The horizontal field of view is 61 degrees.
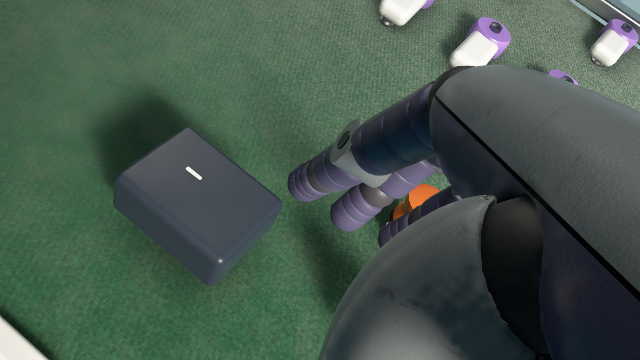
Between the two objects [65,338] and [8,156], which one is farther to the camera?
[8,156]

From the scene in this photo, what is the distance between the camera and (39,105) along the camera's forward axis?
23.51 inches

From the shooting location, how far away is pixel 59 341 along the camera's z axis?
0.467 m

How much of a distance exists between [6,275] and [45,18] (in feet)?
1.143

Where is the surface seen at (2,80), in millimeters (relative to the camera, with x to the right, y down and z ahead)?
(-351, -110, 599)

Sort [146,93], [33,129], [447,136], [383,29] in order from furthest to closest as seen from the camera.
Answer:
[383,29], [146,93], [33,129], [447,136]

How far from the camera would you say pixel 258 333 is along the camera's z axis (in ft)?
1.744

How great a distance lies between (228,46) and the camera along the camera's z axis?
0.759 m

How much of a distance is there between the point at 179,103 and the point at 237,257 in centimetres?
25.1

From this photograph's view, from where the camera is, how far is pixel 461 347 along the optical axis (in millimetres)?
80

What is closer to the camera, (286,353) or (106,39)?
(286,353)

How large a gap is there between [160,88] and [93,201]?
18.3cm

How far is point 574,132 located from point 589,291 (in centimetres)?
2.8

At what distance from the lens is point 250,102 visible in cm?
71.0

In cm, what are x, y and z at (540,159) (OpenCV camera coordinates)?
(3.4, -0.3, 8.3)

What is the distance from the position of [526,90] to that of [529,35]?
1087 millimetres

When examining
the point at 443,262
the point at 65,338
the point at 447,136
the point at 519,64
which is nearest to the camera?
the point at 443,262

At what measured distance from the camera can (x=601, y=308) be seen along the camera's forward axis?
62 mm

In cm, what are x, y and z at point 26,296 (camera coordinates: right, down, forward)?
(-25.9, 10.3, 47.8)

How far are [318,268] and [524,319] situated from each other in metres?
0.528

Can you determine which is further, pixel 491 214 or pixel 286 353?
pixel 286 353

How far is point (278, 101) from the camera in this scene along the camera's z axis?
729 millimetres

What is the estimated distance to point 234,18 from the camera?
799 millimetres
